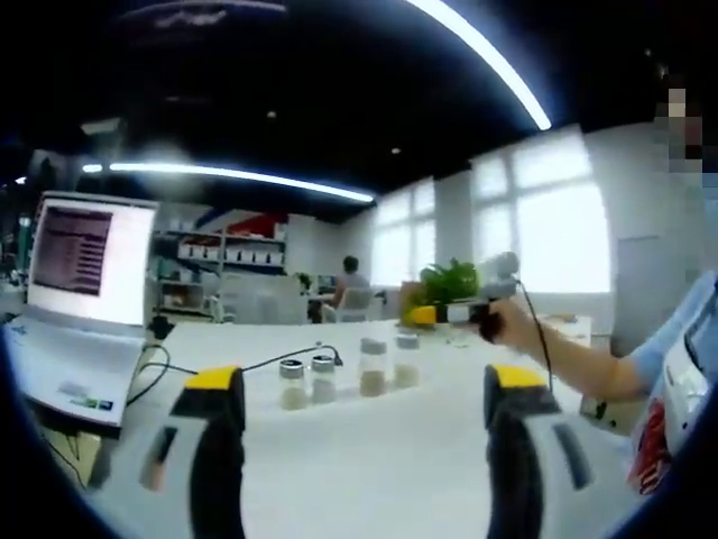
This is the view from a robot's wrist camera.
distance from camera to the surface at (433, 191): 341.4 cm
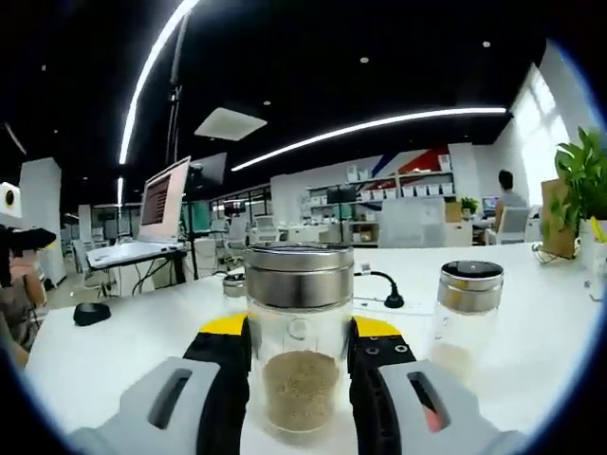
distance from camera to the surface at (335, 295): 7.9 cm
